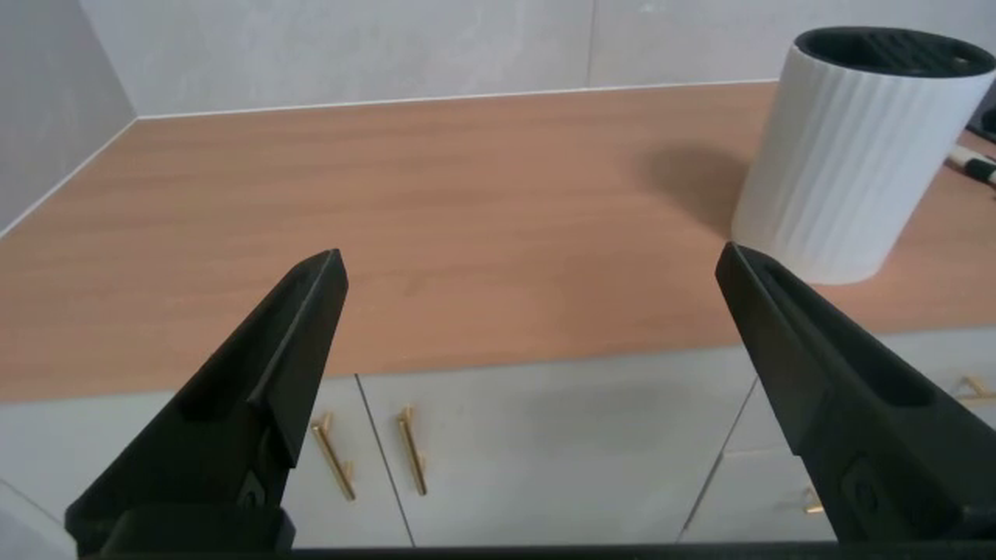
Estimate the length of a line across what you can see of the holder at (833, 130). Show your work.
Actual span ≈ 14.1 cm
Edges: (773, 98), (929, 183)
Apparent span = √((929 − 773)² + (183 − 98)²) = 178 px
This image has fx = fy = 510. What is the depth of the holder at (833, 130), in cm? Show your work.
Depth = focal length × actual span ÷ apparent span = 510 × 14.1 ÷ 178 = 40.4 cm
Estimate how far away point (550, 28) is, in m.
0.816
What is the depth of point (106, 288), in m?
0.499
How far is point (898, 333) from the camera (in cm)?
45.1
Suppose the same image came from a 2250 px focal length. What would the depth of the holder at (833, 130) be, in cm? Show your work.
Depth = focal length × actual span ÷ apparent span = 2250 × 14.1 ÷ 178 = 178.2 cm
